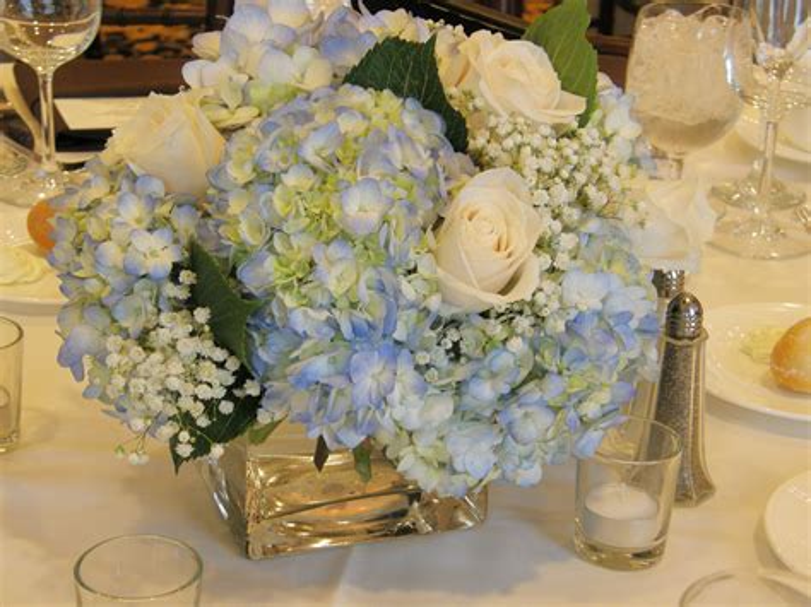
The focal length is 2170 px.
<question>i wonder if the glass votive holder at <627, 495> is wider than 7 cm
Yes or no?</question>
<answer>No.</answer>
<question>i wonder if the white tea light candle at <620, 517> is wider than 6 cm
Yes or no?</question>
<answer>No.</answer>
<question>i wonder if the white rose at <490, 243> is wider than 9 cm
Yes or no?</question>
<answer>No.</answer>
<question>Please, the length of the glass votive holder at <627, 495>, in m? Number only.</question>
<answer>0.071</answer>
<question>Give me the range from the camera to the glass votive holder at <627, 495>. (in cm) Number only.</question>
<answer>99.6</answer>
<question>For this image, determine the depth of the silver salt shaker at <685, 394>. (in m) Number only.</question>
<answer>1.062</answer>
